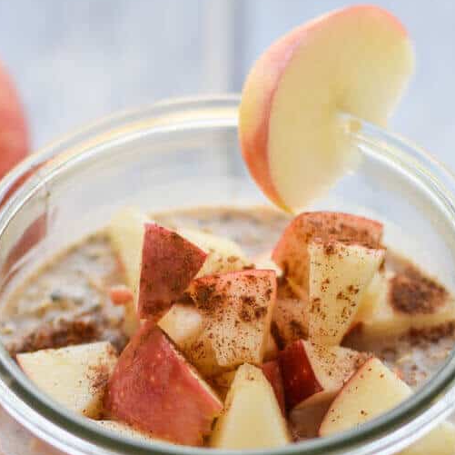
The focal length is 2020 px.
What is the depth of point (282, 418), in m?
0.371
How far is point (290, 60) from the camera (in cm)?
38.1
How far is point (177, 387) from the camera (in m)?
0.367
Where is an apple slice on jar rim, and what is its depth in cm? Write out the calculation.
Position in the image: (319, 99)
Opposite edges: (258, 184), (384, 10)
Apparent size = sqrt((384 - 258)^2 + (184 - 10)^2) = 215 px
True size ≈ 4.2 cm
Depth = focal length * true size / apparent size = 2020 * 4.2 / 215 = 39.5 cm
